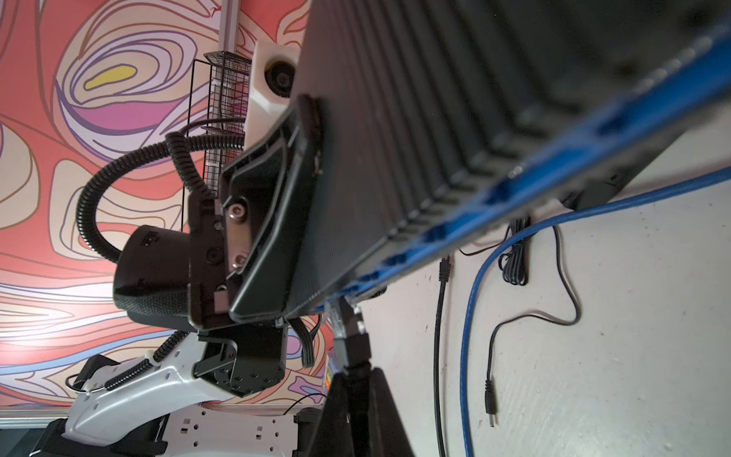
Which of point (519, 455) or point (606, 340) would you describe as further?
point (519, 455)

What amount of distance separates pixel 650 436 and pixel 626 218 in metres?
0.117

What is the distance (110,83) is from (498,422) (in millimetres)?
799

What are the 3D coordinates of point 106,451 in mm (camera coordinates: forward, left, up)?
(287, 287, -232)

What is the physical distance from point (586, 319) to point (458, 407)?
170 millimetres

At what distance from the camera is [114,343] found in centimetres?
61.6

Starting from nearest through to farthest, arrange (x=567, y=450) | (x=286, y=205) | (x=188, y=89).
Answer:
(x=286, y=205) → (x=567, y=450) → (x=188, y=89)

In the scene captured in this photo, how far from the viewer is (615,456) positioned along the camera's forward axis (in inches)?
6.70

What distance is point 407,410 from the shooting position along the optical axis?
39.7 centimetres

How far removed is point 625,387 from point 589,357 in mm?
22

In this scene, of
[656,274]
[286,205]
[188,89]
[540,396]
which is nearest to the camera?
[286,205]

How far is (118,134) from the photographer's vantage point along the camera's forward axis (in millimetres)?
531

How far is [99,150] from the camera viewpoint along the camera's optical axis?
52.8 cm

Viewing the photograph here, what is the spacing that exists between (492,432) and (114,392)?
0.370 metres

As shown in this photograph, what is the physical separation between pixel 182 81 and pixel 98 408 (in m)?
0.544

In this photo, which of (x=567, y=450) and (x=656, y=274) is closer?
(x=656, y=274)

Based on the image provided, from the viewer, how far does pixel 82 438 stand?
27.5 centimetres

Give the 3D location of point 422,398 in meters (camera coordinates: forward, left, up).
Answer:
(0.364, -0.075, -0.212)

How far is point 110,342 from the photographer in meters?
0.612

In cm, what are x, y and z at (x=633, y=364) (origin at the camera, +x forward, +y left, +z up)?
(16.9, -15.9, -7.6)

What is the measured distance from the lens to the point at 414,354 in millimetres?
400

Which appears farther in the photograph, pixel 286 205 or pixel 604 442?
pixel 604 442

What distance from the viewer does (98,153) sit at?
20.81 inches
